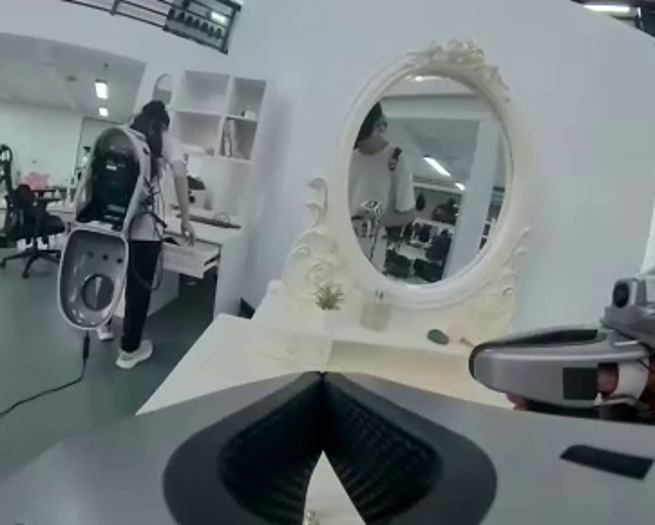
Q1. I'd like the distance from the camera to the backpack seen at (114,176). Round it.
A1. That's 100cm.

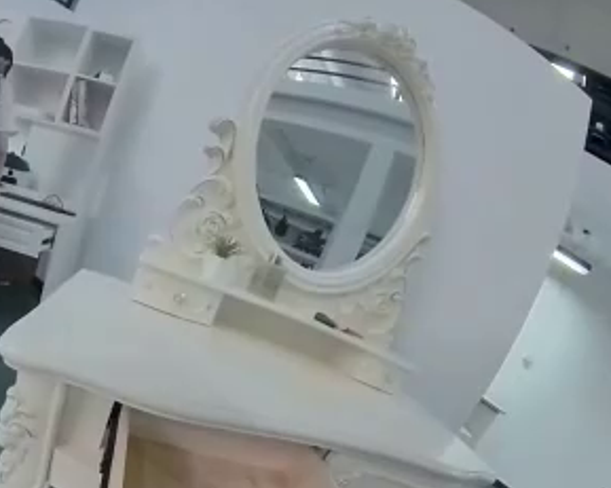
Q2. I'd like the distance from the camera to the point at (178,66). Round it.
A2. That's 183cm.

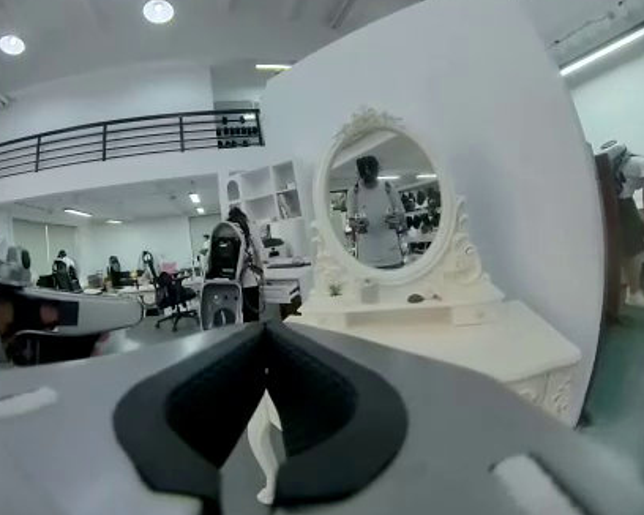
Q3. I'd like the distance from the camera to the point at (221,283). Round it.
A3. That's 171cm.

